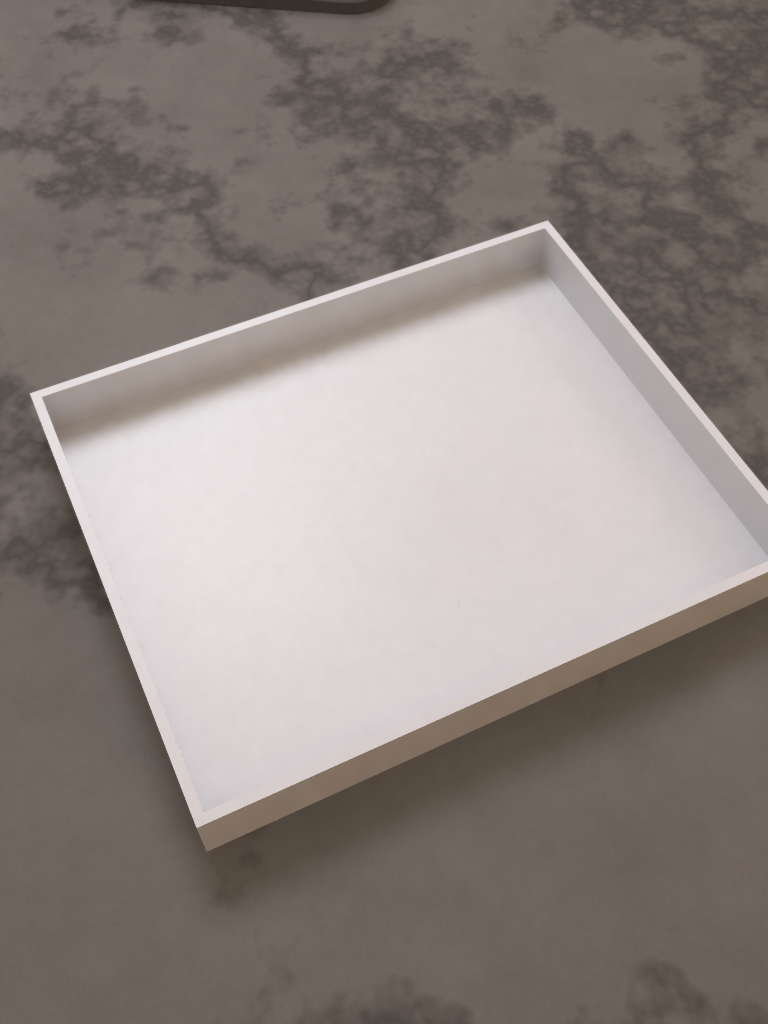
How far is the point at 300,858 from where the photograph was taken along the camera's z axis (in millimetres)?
338

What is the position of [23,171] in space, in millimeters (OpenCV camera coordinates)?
(-169, -160, 516)

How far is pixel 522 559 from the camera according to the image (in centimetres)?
39.5

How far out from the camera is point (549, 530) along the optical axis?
402 millimetres

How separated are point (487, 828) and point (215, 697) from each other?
0.322 ft

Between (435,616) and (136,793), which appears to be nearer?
(136,793)

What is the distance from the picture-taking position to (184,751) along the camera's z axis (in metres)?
0.354

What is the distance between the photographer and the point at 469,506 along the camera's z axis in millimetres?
408

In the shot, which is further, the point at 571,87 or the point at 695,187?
the point at 571,87

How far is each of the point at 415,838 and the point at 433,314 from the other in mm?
220

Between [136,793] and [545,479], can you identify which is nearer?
[136,793]

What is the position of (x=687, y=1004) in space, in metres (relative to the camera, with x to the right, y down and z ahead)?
(0.087, 0.142, 0.316)

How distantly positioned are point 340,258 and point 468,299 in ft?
0.202

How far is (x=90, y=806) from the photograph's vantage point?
347 millimetres

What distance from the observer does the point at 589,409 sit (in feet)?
1.423

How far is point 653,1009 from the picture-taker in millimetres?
315

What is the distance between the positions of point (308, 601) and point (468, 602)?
0.056m

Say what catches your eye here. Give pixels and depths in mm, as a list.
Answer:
- tray [396,518]: 405 mm
